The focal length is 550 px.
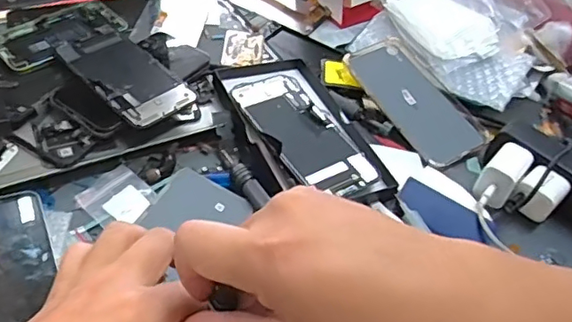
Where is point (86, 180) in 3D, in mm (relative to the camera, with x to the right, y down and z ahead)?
(-170, 17, 452)

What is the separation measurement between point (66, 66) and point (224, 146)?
166 mm

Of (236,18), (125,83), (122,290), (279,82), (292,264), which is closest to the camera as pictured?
(292,264)

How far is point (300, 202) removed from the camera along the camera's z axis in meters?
0.26

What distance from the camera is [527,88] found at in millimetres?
616

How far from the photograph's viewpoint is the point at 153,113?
460 millimetres

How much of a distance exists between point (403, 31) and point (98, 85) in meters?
0.35

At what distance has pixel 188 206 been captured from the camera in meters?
0.44

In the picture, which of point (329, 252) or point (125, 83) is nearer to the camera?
point (329, 252)

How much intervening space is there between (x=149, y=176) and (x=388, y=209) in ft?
0.67

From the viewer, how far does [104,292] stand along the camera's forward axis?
0.911 ft

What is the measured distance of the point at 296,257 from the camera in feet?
0.80

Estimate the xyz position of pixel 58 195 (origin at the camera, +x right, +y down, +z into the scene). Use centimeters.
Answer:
(-18.7, 2.8, 43.5)

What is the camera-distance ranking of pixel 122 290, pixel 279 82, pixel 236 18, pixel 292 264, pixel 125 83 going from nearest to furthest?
pixel 292 264 → pixel 122 290 → pixel 125 83 → pixel 279 82 → pixel 236 18

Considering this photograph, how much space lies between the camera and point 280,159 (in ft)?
1.54

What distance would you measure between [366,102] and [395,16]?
14.5 cm

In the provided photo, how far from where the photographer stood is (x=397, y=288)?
24.6 cm

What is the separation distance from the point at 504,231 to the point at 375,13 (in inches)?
11.96

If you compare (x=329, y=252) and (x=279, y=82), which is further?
(x=279, y=82)

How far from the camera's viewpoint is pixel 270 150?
47.7cm

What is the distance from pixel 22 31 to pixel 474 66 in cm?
47.0

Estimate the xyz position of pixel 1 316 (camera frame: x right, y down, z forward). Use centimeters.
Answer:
(-17.6, 9.5, 33.0)
